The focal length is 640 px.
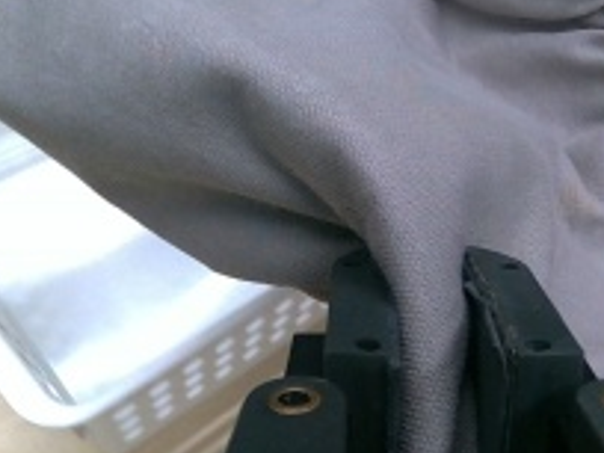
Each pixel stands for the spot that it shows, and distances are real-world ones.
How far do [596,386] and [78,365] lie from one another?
279mm

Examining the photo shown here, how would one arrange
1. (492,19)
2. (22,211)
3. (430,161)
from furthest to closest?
(22,211) > (492,19) > (430,161)

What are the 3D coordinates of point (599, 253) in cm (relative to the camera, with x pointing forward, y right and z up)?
(15.5, 7.5, -0.7)

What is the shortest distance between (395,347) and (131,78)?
0.182ft

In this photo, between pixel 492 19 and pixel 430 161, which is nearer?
pixel 430 161

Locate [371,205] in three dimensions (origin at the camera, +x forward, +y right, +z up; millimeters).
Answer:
(92, 10, 3)

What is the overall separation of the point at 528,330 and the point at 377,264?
28 millimetres

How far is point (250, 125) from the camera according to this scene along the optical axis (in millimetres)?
98

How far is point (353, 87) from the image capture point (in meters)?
0.101

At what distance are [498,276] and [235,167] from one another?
0.142ft

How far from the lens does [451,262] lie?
0.096 m

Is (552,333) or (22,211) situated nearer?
(552,333)

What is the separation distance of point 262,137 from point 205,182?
1.3 centimetres

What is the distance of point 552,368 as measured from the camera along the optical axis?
71 millimetres

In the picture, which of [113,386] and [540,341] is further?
[113,386]

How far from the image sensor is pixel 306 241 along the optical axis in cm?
11.9

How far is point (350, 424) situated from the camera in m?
0.077

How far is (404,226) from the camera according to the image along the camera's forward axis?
91 mm

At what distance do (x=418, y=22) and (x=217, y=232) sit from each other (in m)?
0.091

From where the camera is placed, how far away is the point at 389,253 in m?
0.092

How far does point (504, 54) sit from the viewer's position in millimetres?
178

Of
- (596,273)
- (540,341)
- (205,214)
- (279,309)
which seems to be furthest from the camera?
(279,309)

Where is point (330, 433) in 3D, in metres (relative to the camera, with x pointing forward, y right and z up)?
(0.064, 0.003, -0.021)
